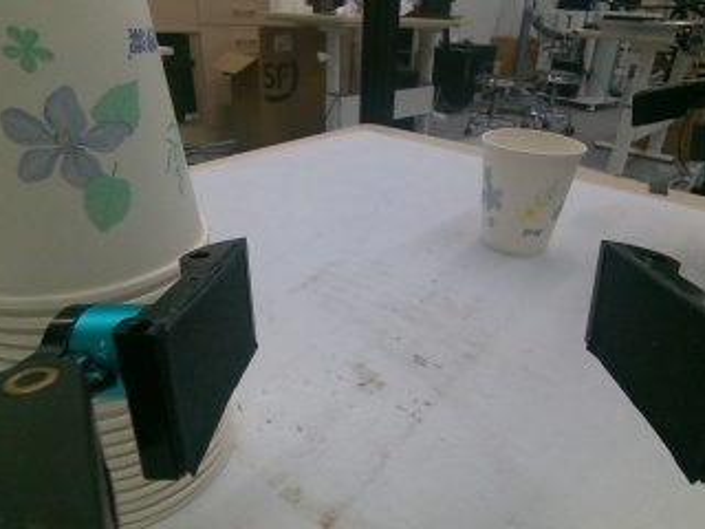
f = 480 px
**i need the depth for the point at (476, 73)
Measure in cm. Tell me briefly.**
It's about 362.1 cm away.

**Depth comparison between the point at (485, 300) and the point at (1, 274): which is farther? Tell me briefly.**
The point at (485, 300).

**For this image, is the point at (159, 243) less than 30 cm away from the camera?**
yep

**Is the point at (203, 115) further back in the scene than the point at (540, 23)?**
nope

